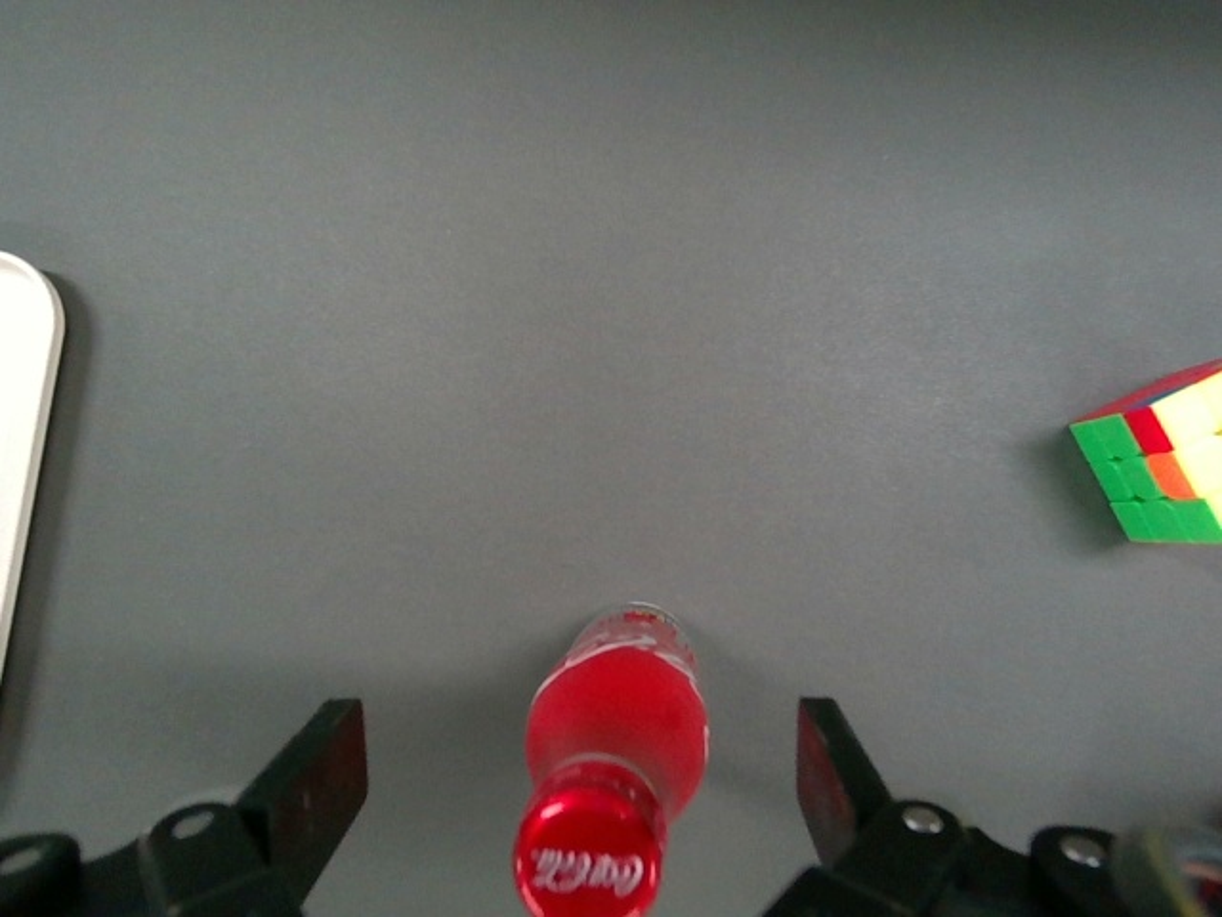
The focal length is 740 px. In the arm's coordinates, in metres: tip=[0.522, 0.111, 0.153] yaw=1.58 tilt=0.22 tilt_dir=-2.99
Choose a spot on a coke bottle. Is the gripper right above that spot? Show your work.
Coke bottle: pixel (611, 765)
Going straight down, the gripper lands at: (591, 669)
Offset right in the picture: about 0.008 m
Offset up in the picture: about -0.010 m
Picture right, in the arm's axes = (cos(yaw), sin(yaw)) = (cos(1.58), sin(1.58)) = (-0.009, 1.000)
Picture up, in the arm's axes = (-sin(yaw), cos(yaw)) = (-1.000, -0.009)
Move = offset right * picture right + offset up * picture up = 0.008 * (-0.009, 1.000) + (-0.010) * (-1.000, -0.009) = (0.010, 0.008) m
Target = tip + move = (0.522, 0.111) + (0.010, 0.008) = (0.532, 0.119) m
Distance to move = sqrt(0.010^2 + 0.008^2) = 0.013 m
Lined up (within 0.02 m)? 0.013 < 0.02, so yes
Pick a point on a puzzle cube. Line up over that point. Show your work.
Puzzle cube: pixel (1158, 459)
Going straight down, the gripper lands at: (591, 669)
Offset right in the picture: about 0.207 m
Offset up in the picture: about 0.059 m
Picture right, in the arm's axes = (cos(yaw), sin(yaw)) = (cos(1.58), sin(1.58)) = (-0.009, 1.000)
Picture up, in the arm's axes = (-sin(yaw), cos(yaw)) = (-1.000, -0.009)
Move = offset right * picture right + offset up * picture up = 0.207 * (-0.009, 1.000) + 0.059 * (-1.000, -0.009) = (-0.061, 0.206) m
Target = tip + move = (0.522, 0.111) + (-0.061, 0.206) = (0.461, 0.317) m
Distance to move = sqrt((-0.061)^2 + 0.206^2) = 0.215 m
Already lined up (within 0.02 m)? 0.215 >= 0.02, so no
